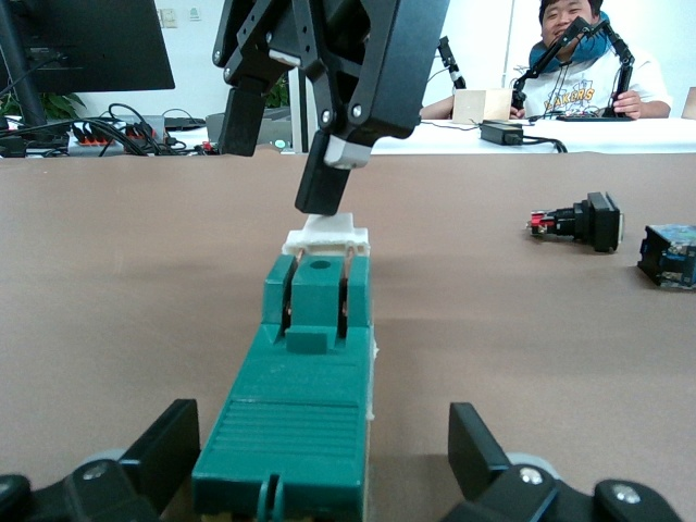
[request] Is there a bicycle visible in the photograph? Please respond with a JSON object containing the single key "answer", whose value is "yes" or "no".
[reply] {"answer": "no"}
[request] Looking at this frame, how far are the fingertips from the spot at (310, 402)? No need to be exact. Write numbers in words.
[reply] two inches
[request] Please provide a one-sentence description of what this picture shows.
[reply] A black robotic gripper reaches down to the white end of a green plastic device on a brown tabletop, with small electrical components to the right and a person seated at a white table in the background.
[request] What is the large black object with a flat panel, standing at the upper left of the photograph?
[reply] A computer monitor
